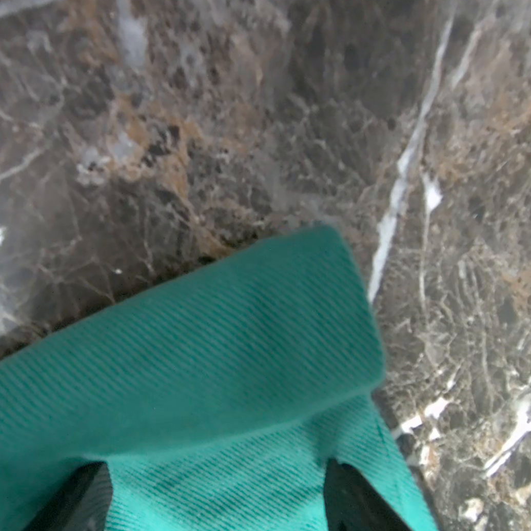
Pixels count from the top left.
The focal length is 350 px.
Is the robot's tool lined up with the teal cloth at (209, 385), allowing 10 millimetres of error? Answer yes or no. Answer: No
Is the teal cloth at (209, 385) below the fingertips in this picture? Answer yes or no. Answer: No
